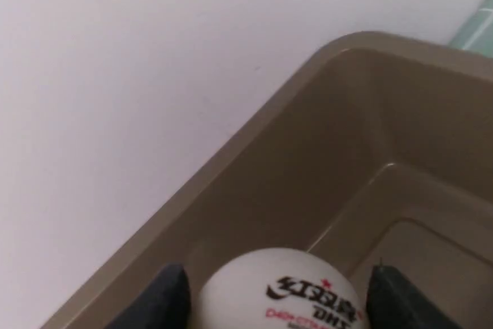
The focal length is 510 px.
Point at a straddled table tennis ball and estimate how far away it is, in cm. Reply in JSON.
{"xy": [279, 323], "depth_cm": 10.1}
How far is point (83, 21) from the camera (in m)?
0.24
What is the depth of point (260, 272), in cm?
11.0
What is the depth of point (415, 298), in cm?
9.9
